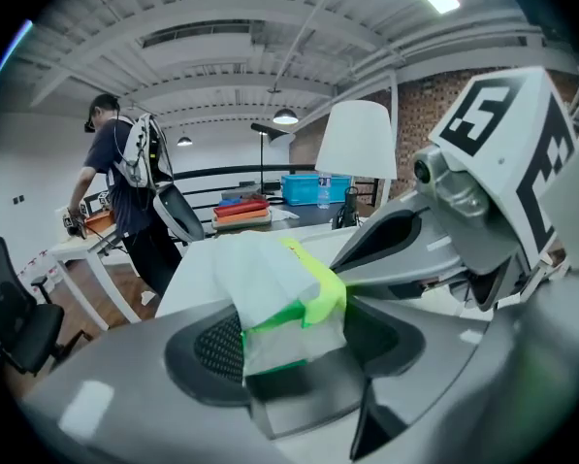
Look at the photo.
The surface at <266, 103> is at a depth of 358.8cm.
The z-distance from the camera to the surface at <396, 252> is 8.5cm.
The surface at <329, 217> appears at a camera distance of 62.1cm.
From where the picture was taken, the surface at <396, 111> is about 140.3cm away.
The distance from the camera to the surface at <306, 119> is 396.3cm.
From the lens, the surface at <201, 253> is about 37.4cm away.
